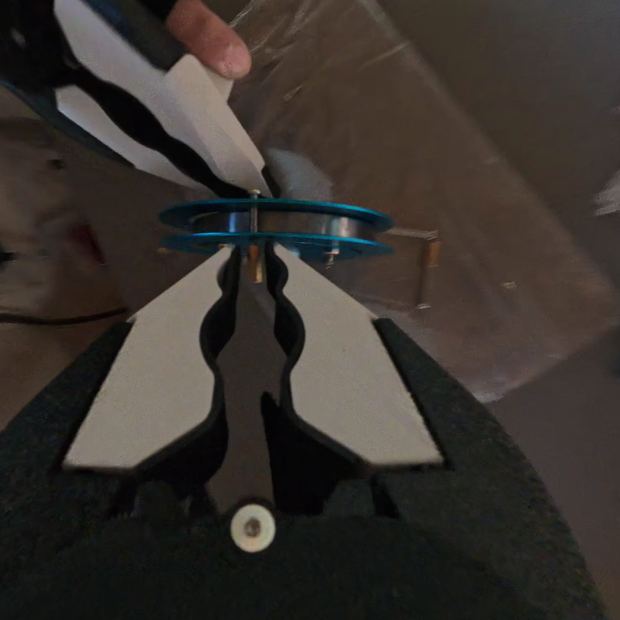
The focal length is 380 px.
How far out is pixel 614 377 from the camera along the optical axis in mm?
252

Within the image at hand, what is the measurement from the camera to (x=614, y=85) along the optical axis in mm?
241

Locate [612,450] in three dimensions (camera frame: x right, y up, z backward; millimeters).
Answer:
(172, -79, -255)

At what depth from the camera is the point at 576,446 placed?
10.09 inches

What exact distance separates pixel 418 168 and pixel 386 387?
20.9 centimetres

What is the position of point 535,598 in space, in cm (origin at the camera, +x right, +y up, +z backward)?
(2.8, -3.6, -5.5)

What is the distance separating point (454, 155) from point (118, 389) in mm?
246

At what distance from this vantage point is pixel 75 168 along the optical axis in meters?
0.266

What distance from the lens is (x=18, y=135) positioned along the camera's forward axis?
0.252m

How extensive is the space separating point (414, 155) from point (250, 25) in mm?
148

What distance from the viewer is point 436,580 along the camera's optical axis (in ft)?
0.169

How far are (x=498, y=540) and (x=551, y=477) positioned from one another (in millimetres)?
238

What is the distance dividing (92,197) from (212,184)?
0.565 feet

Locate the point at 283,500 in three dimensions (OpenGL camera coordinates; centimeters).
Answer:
(-2.1, -12.8, -27.0)

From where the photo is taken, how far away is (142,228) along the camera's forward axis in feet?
0.875

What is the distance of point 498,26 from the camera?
242mm

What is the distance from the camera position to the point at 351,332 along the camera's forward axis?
93 mm

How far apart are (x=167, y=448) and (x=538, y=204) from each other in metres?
0.259
